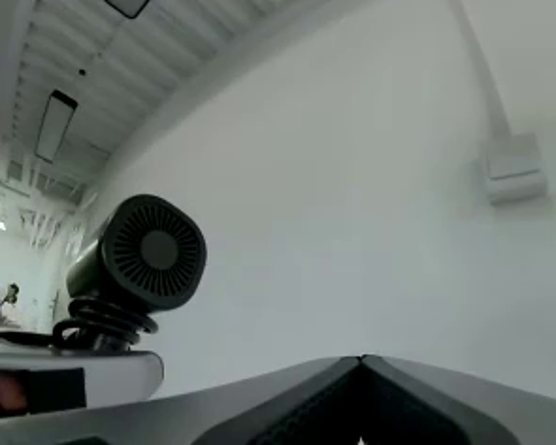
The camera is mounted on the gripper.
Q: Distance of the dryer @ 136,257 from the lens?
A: 17.0 centimetres.
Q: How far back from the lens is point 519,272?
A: 27.9 centimetres.
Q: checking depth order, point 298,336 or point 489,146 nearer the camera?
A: Point 489,146.
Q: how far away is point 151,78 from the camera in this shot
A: 191.6 centimetres.
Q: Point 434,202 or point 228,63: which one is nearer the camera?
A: Point 434,202.
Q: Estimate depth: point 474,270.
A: 32.5 centimetres.
